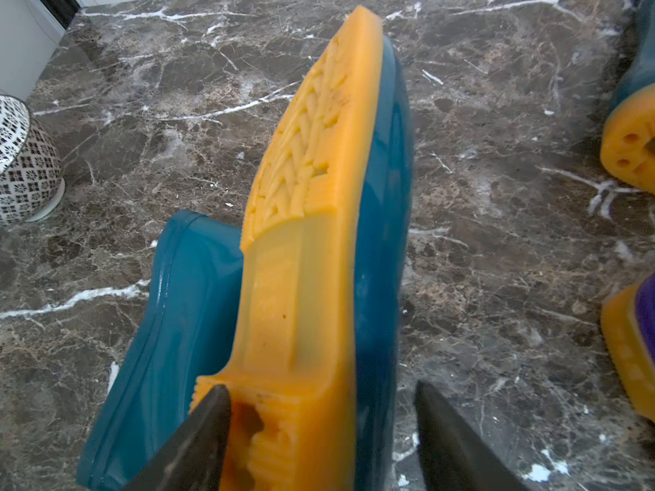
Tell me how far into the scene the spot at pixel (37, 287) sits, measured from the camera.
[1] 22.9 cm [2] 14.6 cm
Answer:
1
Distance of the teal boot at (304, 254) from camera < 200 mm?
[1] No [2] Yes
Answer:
2
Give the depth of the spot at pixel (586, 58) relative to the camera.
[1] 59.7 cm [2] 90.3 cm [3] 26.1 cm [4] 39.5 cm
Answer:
3
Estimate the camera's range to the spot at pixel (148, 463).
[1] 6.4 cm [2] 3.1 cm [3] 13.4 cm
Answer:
1
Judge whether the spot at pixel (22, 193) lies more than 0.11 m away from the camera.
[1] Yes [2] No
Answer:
1
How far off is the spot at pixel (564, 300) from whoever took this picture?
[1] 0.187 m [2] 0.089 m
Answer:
1
